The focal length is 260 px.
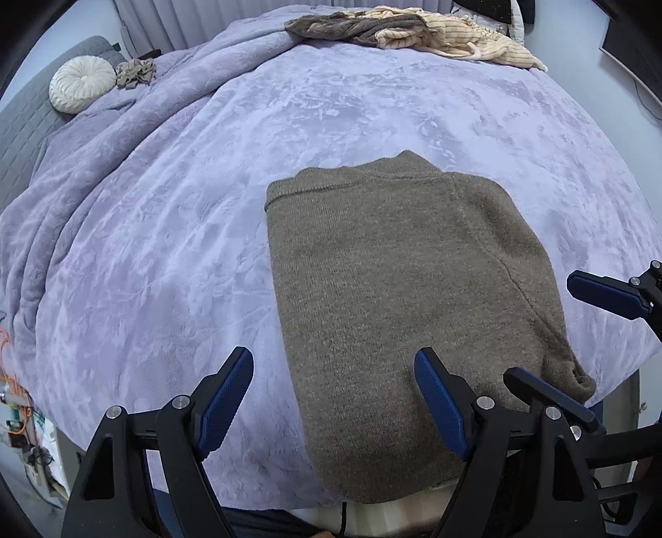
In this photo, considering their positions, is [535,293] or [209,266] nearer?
[535,293]

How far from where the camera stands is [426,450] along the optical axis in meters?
0.105

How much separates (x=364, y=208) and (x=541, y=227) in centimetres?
20.5

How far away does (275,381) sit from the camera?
17.8 centimetres

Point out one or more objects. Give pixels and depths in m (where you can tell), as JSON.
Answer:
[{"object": "small crumpled brown garment", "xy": [135, 72]}, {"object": "lilac blanket", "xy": [165, 248], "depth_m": 0.237}, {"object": "brown knit sweater", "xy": [384, 289], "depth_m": 0.159}, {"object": "round white cushion", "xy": [81, 84]}]

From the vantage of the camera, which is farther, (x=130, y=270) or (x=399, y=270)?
(x=130, y=270)

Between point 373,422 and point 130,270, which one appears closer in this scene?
point 373,422

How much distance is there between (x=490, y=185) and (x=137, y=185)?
0.451 m

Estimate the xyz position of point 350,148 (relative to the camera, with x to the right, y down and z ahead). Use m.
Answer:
(0.021, -0.158, 0.273)

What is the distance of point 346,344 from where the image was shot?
0.144 metres

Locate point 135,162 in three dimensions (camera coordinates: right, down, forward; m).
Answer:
(-0.331, -0.201, 0.301)

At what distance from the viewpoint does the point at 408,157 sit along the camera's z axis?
24.5 centimetres

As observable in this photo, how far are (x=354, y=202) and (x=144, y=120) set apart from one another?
45.2cm

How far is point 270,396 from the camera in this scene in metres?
0.174

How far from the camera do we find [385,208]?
0.191 metres

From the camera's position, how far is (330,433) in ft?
0.393

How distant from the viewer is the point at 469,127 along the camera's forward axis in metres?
0.285

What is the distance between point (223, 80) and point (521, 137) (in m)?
0.588
